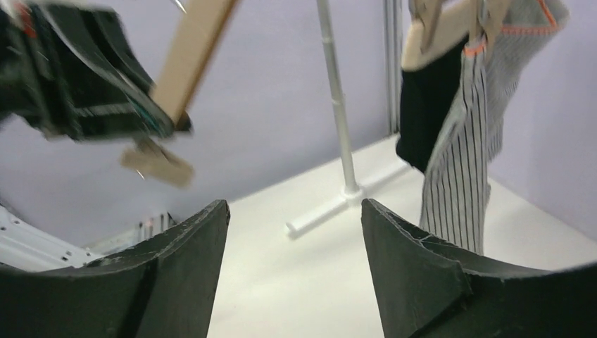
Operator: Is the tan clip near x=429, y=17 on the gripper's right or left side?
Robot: Right.
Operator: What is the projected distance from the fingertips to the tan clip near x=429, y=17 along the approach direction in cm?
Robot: 15.3 centimetres.
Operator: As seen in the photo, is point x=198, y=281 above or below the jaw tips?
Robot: Below.
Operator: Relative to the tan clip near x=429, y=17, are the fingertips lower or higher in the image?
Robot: Lower.
